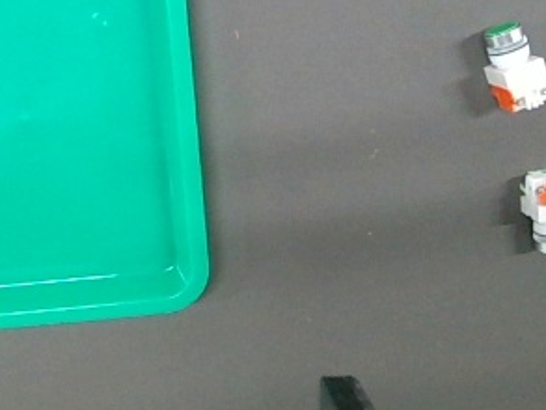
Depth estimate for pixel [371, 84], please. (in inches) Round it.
23 inches
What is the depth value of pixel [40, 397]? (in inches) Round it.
24 inches
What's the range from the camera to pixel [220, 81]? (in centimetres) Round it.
56 centimetres
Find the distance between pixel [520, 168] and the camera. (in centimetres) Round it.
62 centimetres
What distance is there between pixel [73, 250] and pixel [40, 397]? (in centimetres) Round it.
14 centimetres
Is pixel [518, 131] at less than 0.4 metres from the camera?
no
